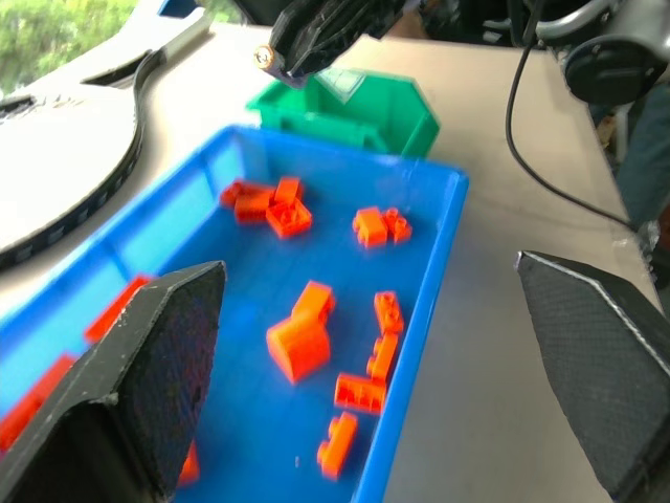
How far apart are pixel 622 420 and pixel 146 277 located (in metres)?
0.307

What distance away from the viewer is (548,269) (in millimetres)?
88

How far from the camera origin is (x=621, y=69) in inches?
11.07

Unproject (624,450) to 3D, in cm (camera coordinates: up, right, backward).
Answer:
(-3.1, 4.5, -6.4)

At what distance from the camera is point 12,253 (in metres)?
0.311

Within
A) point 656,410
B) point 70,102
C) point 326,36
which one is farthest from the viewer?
point 70,102

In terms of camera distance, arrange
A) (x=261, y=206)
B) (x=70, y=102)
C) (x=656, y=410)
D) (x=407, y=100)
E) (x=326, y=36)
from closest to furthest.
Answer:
(x=656, y=410) < (x=326, y=36) < (x=261, y=206) < (x=407, y=100) < (x=70, y=102)

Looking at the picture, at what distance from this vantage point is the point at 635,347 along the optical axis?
6.1 centimetres

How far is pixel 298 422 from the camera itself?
238 mm

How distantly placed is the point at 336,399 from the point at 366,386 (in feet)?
0.064

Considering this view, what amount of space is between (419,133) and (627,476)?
340mm

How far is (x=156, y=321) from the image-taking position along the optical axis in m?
0.065

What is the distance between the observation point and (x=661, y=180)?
90.3cm

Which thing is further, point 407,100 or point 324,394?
point 407,100

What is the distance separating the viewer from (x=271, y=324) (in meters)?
0.286

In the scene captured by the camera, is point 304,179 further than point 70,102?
No

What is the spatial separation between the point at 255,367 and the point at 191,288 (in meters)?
0.199

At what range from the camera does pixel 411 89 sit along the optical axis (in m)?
0.397

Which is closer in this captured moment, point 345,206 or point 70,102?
point 345,206

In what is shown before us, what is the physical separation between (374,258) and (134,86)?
40.3 centimetres

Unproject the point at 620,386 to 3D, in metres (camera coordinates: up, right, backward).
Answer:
(-0.021, 0.045, -0.064)

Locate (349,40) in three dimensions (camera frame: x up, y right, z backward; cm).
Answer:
(11.7, 0.8, -22.5)

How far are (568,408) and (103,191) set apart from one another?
396 millimetres
